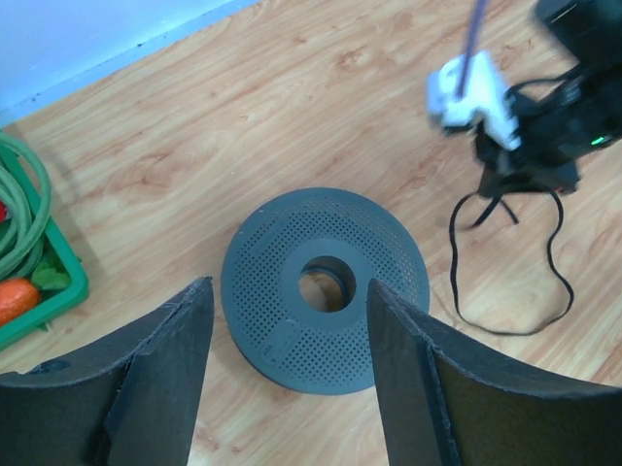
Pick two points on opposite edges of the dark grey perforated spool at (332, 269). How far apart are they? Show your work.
Real span ~ 19.8 cm
Endpoints: (259, 370), (379, 206)
Span in the image = sqrt((379 - 259)**2 + (370 - 206)**2) = 203 px
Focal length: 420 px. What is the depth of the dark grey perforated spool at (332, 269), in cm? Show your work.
Distance from the camera = focal length * real span / span in the image = 420 * 19.8 / 203 = 41.0 cm
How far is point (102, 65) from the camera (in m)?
0.530
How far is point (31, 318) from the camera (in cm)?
36.3
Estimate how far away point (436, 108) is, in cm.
31.2
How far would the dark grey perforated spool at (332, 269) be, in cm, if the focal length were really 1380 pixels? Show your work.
Distance from the camera = focal length * real span / span in the image = 1380 * 19.8 / 203 = 134.6 cm
